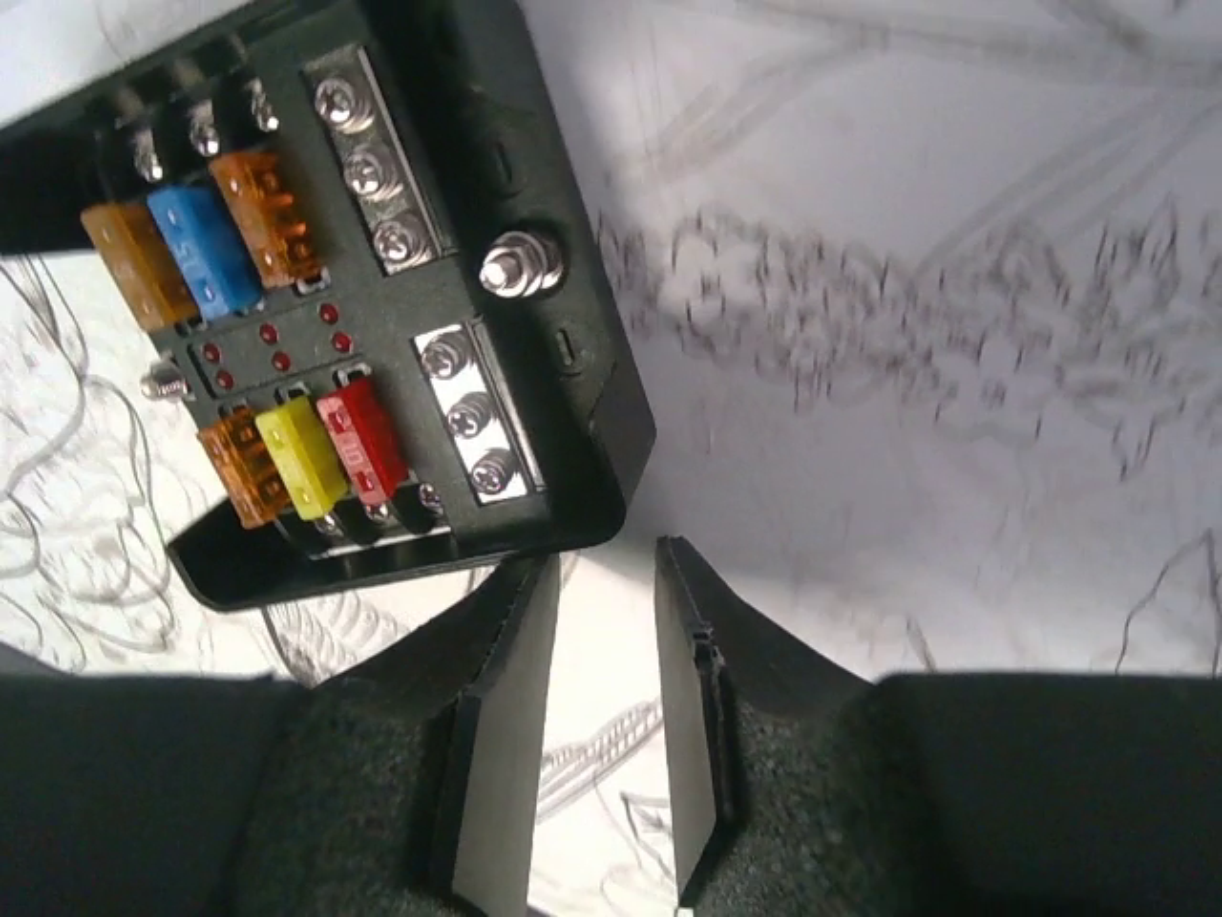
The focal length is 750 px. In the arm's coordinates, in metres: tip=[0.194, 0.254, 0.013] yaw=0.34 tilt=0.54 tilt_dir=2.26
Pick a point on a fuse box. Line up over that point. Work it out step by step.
Fuse box: pixel (325, 287)
Where the gripper would land: (597, 536)
Offset right in the image ≈ -0.035 m
Offset up in the image ≈ 0.054 m
Image right, in the arm's axes = (cos(yaw), sin(yaw)) = (cos(0.34), sin(0.34)) = (0.943, 0.333)
Image up, in the arm's axes = (-sin(yaw), cos(yaw)) = (-0.333, 0.943)
Move = offset right × image right + offset up × image up = -0.035 × (0.943, 0.333) + 0.054 × (-0.333, 0.943) = (-0.051, 0.039) m
Goal = tip + move = (0.194, 0.254) + (-0.051, 0.039) = (0.143, 0.293) m
Length of the move = √((-0.051)² + 0.039²) = 0.064 m
Lined up already (within 0.02 m)? 0.064 ≥ 0.02, so no
